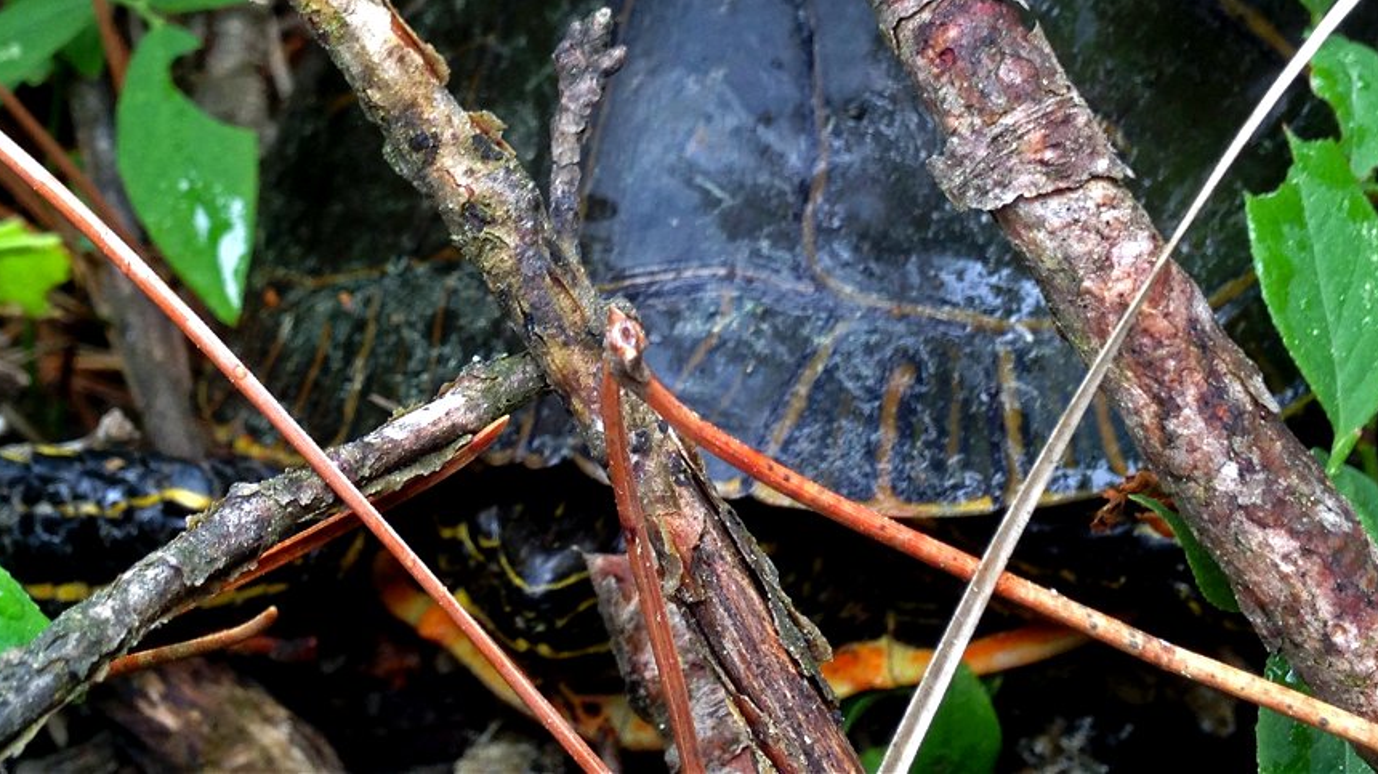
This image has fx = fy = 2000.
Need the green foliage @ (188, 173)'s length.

about 6.0 cm

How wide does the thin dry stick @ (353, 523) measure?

about 0.3 cm

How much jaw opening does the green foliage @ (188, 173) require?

about 2.7 cm

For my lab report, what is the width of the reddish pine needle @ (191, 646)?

about 0.2 cm

